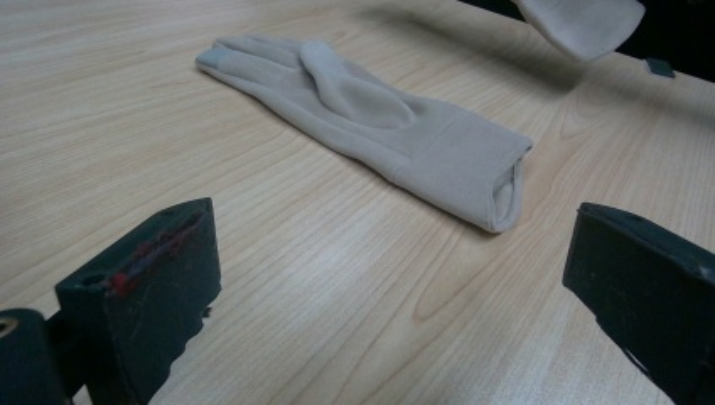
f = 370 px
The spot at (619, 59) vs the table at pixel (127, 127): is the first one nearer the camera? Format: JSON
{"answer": false}
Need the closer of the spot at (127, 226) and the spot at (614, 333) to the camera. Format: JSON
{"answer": "spot at (614, 333)"}
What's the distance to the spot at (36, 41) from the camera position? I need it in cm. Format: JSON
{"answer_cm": 27.7}
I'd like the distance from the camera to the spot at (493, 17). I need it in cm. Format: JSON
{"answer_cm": 45.3}
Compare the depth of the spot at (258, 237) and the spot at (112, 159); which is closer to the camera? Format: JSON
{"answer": "spot at (258, 237)"}
